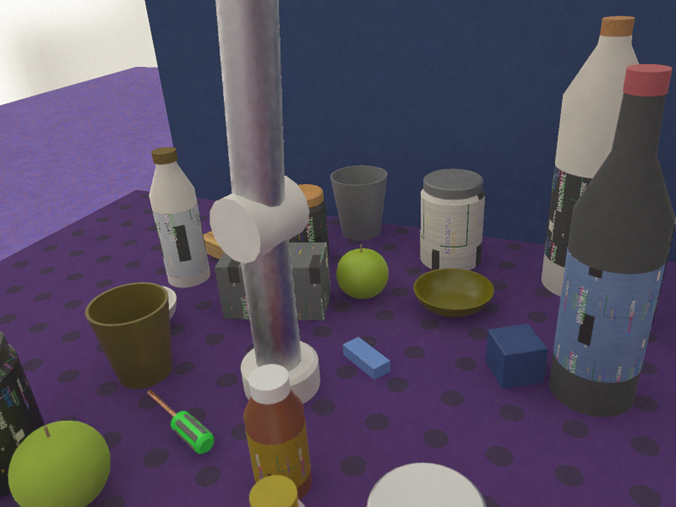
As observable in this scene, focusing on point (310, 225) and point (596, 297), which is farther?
point (310, 225)

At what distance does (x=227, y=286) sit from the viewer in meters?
0.689

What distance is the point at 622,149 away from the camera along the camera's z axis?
0.446 m

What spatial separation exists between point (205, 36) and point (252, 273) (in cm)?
71.6

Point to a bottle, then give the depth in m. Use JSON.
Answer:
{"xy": [177, 221], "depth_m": 0.742}

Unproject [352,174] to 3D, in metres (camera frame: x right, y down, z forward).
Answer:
(0.023, -0.121, 0.899)

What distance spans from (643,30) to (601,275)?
48.6cm

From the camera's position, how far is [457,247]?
0.749 m

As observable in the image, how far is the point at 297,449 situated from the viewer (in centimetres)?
45.0

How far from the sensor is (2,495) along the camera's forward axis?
487mm

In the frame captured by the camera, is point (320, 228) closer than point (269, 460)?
No

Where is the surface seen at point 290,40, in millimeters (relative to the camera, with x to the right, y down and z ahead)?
(-82, -365, 1006)

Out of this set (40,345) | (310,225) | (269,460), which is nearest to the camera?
(269,460)

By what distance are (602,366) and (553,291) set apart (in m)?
0.220

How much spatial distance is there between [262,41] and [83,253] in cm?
60.4

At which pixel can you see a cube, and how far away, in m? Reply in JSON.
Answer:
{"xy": [516, 356], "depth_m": 0.556}

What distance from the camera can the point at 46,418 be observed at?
575 millimetres

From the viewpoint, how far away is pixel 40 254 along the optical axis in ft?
2.955

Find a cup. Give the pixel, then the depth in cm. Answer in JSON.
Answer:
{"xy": [136, 340], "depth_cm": 57.1}

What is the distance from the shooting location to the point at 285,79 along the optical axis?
3.422ft
